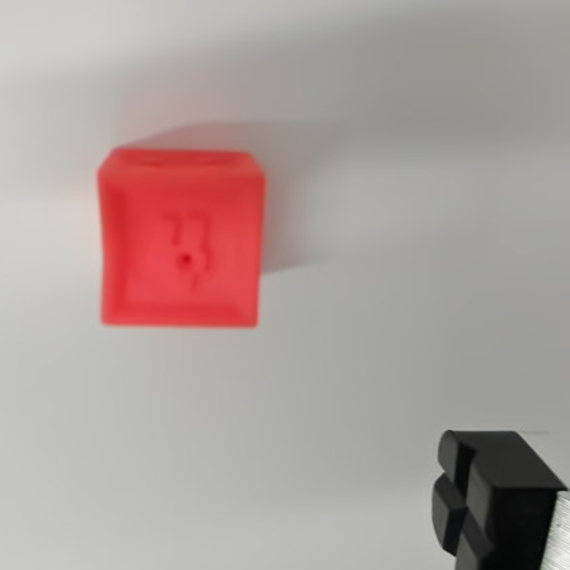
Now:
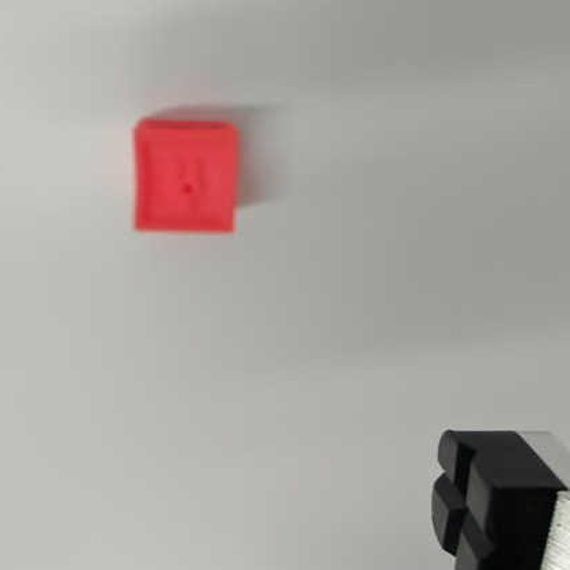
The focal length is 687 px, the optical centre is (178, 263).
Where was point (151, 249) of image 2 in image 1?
[134, 335]
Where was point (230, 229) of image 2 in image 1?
[252, 322]
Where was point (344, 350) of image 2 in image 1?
[413, 475]
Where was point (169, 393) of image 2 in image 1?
[161, 533]
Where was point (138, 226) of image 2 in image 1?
[106, 318]
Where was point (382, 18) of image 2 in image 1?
out of view
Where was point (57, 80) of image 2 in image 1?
out of view
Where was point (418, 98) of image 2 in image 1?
[532, 116]
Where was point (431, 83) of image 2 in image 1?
[553, 94]
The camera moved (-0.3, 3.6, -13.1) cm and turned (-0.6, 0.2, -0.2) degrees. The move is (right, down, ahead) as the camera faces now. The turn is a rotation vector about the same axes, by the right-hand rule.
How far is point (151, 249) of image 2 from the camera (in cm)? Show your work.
Match in image 1: (134, 335)
Lens distortion: small
Without the rotation = (134, 335) rotated by (0.6, -0.2, 0.2) degrees = (131, 328)
Disparity in y = 328 − 249 = 79 px
Pixels from centre = 328 − 263 = 65 px
Depth = (focal length × move down − pixels from centre × move ahead) / disparity = (687 × 3.6 − 65 × (-13.1)) / 79 = (2473.2 − (-851.5)) / 79 = 3324.7 / 79 = 42.1 cm
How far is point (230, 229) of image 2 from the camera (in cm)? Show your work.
Match in image 1: (252, 322)
Lens distortion: small
Without the rotation = (252, 322) rotated by (0.6, -0.2, 0.2) degrees = (249, 315)
Disparity in y = 315 − 229 = 86 px
Pixels from centre = 315 − 263 = 52 px
Depth = (focal length × move down − pixels from centre × move ahead) / disparity = (687 × 3.6 − 52 × (-13.1)) / 86 = (2473.2 − (-681.2)) / 86 = 3154.4 / 86 = 36.7 cm
